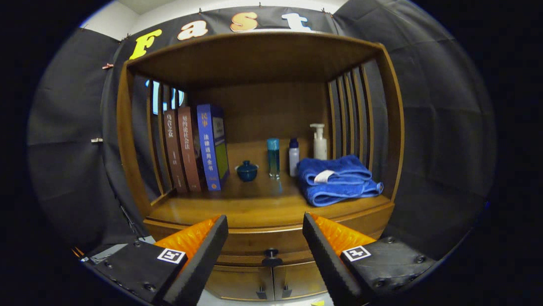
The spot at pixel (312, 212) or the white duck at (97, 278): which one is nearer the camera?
No white duck in this image.
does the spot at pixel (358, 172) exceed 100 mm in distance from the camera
Yes.
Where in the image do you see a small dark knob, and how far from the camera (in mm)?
(270, 252), 242 mm
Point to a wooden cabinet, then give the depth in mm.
(389, 113), 259 mm
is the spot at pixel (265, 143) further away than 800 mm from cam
No.
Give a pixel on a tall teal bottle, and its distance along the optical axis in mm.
(273, 157), 494 mm
